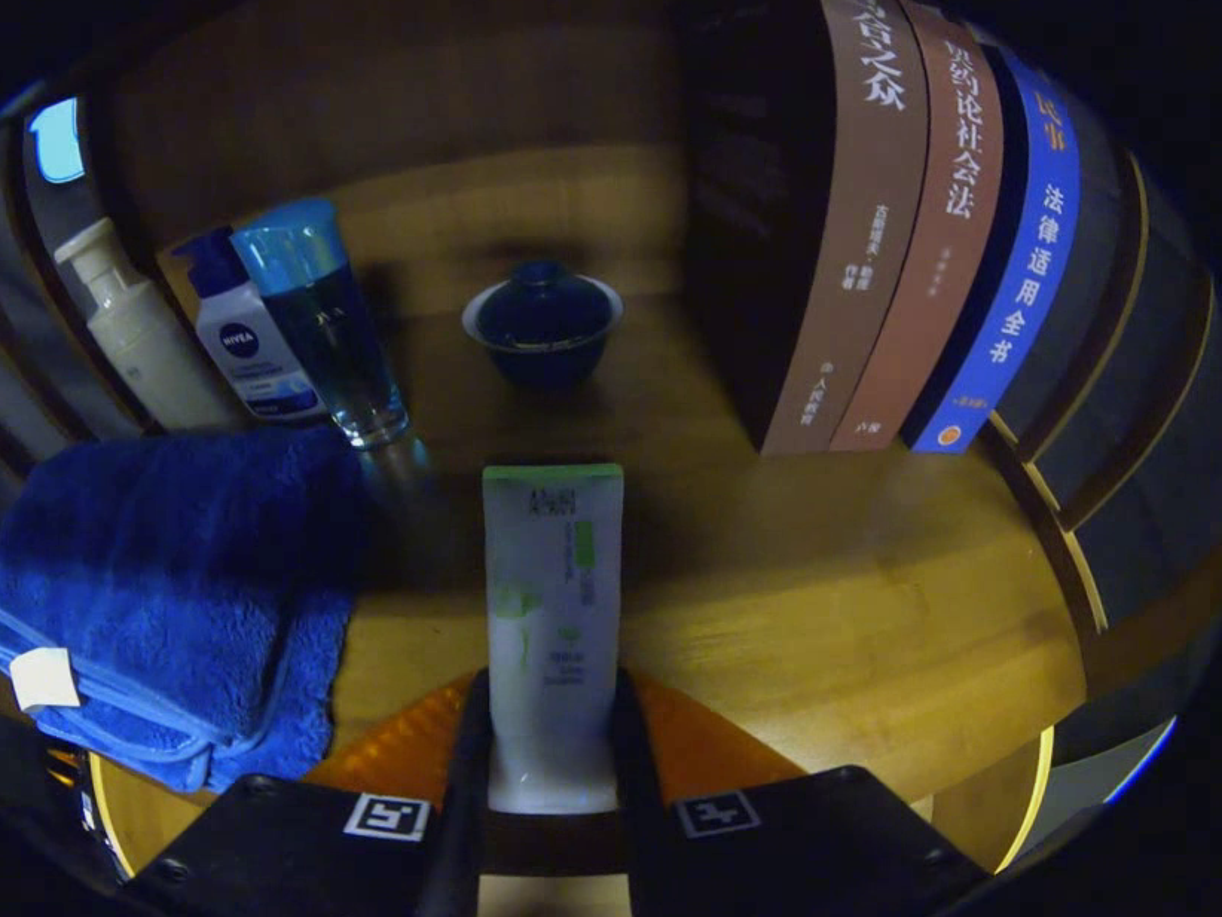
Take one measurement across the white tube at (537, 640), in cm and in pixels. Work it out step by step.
Physical size: about 3.2 cm
Endpoints: (489, 640), (619, 640)
Size in the image = 619 - 489 = 130 px
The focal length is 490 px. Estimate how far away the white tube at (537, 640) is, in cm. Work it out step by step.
Distance = focal length * physical size / size in the image = 490 * 3.2 / 130 = 12.1 cm
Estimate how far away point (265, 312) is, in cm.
18.3
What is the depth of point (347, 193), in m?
0.228
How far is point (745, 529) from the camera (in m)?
0.185
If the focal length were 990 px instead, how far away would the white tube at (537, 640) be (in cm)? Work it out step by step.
Distance = focal length * physical size / size in the image = 990 * 3.2 / 130 = 24.4 cm
